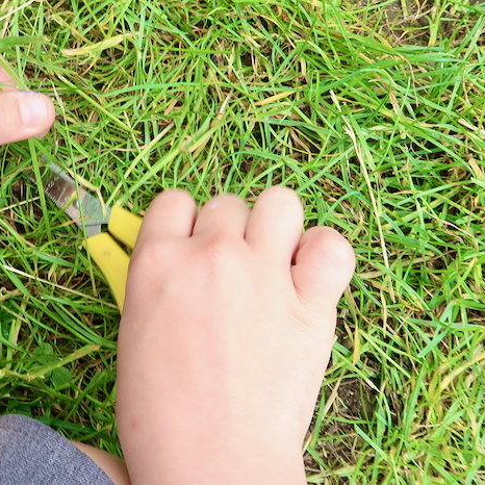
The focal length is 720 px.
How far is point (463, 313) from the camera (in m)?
0.271
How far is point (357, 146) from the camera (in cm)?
27.3
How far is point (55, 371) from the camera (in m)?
0.267
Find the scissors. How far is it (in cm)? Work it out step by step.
Pixel: (95, 226)
Edges: (50, 162), (123, 310)
Apparent span = √((123 − 50)² + (310 − 162)²) = 165 px
True span ≈ 6.2 cm
Distance = focal length × true span / apparent span = 720 × 6.2 / 165 = 27.1 cm
